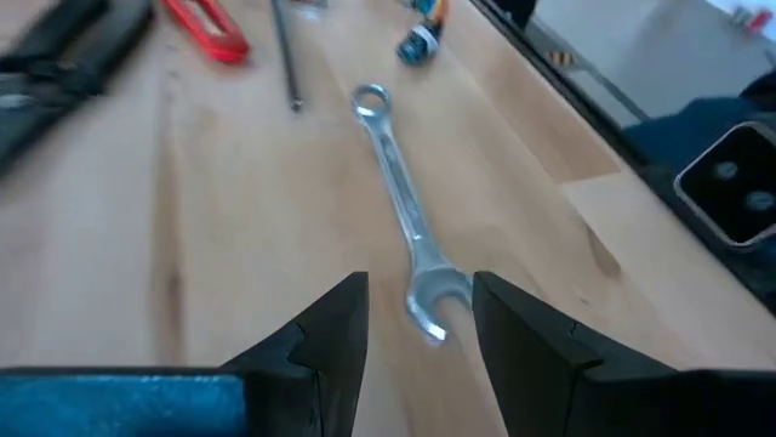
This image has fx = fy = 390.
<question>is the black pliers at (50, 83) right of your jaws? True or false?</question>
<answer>False</answer>
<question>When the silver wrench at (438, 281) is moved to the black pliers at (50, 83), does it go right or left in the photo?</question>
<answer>left</answer>
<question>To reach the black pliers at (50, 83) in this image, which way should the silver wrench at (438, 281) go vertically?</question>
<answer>up</answer>
